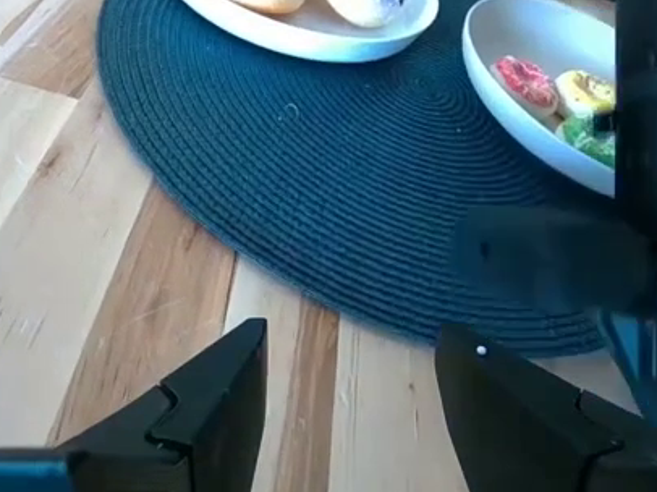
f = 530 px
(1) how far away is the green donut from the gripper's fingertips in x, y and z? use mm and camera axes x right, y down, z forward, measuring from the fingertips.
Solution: (157, -87, 202)
